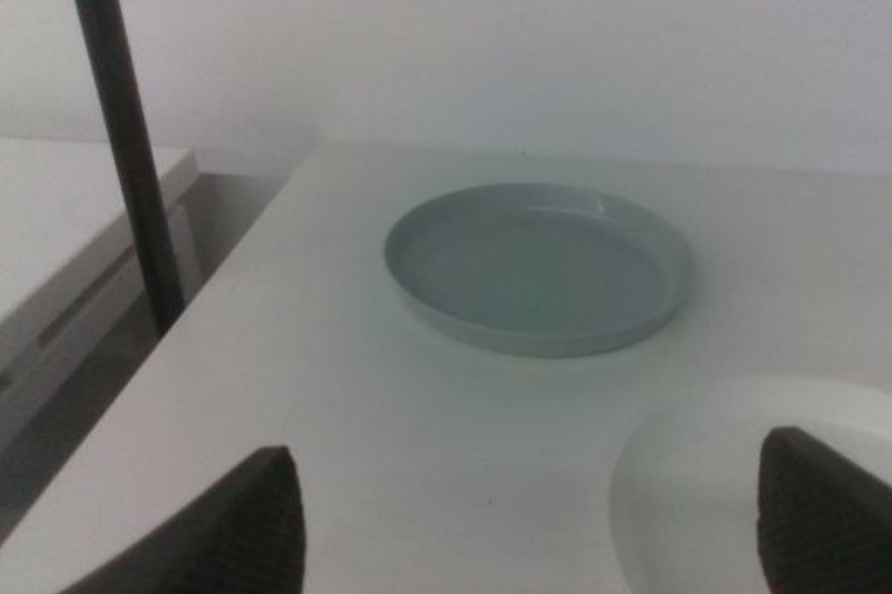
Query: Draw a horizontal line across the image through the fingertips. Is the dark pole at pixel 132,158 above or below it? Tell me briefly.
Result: In the image, the dark pole at pixel 132,158 is above the fingertips.
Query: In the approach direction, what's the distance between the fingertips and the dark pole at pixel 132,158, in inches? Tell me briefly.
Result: Around 11.6 in to go.
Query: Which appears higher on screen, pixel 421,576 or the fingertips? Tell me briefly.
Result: In the image, the fingertips appear higher than pixel 421,576.
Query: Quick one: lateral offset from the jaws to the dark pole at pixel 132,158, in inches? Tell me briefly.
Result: Looks like 8.0 in left.
